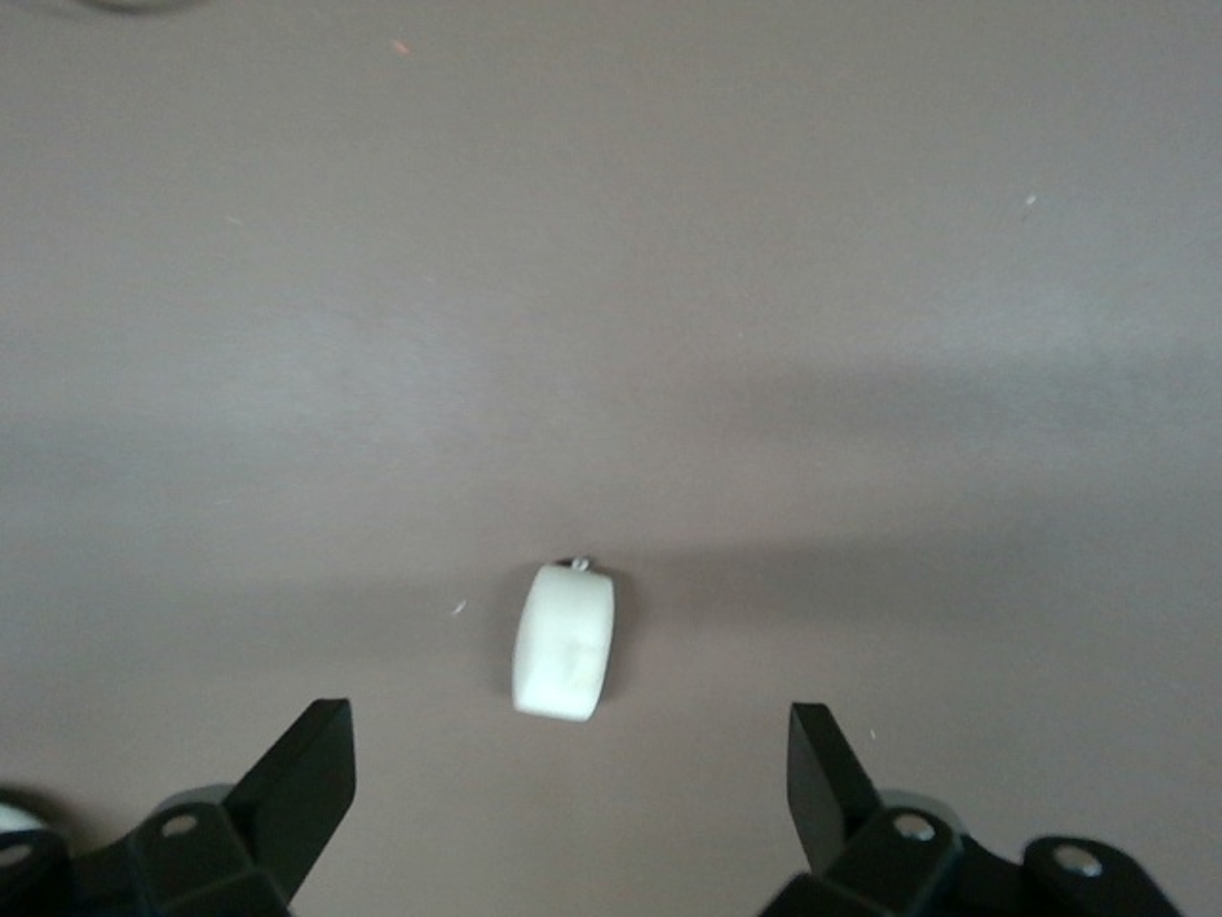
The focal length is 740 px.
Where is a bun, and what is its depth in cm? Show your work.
Location: (566, 646)
Opposite edges: (550, 718), (577, 558)
Size in the image = √((577 - 550)² + (718 - 558)²) = 162 px
Physical size ≈ 6.8 cm
Distance from the camera = focal length × physical size / size in the image = 740 × 6.8 / 162 = 31.1 cm
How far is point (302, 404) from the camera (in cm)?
32.5
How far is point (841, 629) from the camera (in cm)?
32.9
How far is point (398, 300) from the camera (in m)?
0.320
